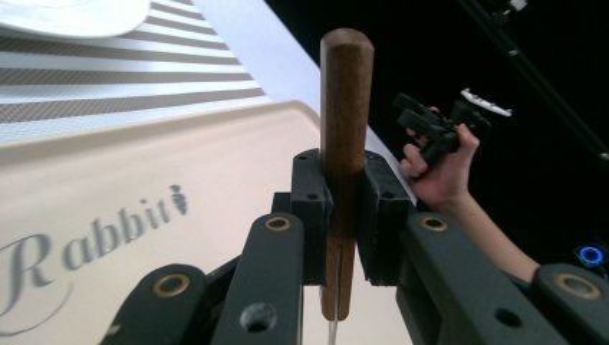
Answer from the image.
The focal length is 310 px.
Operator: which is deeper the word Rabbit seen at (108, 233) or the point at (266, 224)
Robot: The word Rabbit seen at (108, 233) is the farther one.
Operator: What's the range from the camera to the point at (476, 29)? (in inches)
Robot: Its depth is about 40.5 in.
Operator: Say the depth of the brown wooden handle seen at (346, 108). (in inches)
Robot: Around 3.3 in.
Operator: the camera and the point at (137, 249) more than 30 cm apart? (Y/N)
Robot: N
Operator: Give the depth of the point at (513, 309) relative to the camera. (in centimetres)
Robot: It's 4.9 cm away.
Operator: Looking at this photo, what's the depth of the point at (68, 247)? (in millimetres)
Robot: That's 128 mm.
